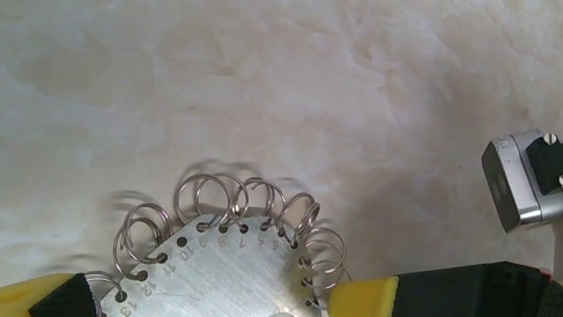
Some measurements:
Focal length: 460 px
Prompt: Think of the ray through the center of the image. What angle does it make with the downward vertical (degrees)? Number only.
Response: 30

